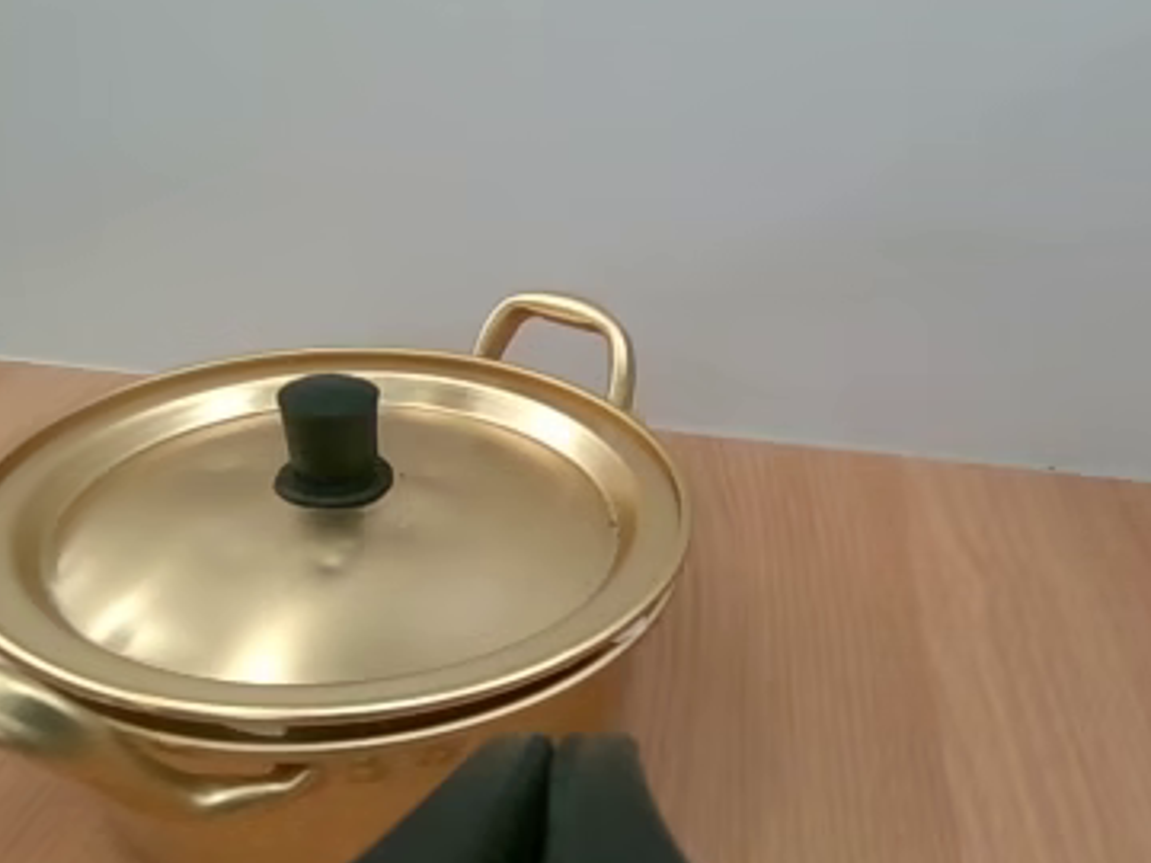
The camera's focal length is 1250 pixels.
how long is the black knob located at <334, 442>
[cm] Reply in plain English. Probably 3.1 cm.
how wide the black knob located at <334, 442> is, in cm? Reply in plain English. The black knob located at <334, 442>: about 2.0 cm.
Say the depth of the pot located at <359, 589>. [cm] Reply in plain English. It's roughly 26.3 cm from the lens.
